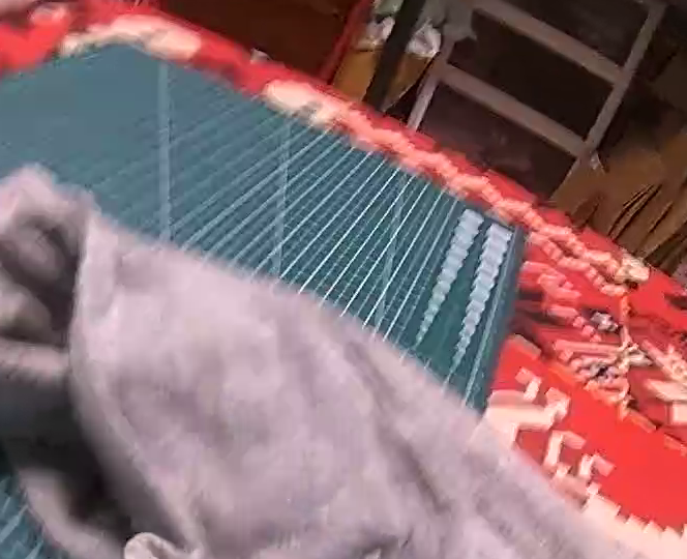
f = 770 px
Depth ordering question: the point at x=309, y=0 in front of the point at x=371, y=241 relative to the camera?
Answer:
Nope.
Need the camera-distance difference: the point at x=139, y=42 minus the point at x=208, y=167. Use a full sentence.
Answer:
The camera's distance to the point at x=139, y=42 is greater than its distance to the point at x=208, y=167 by 12.2 cm.
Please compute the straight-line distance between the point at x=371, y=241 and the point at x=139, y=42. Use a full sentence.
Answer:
Measured point to point, the point at x=371, y=241 and the point at x=139, y=42 are 23.7 cm apart.
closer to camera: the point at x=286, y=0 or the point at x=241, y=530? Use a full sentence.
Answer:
Looking at the point at x=286, y=0 and the point at x=241, y=530, the camera sits closer to the point at x=241, y=530.
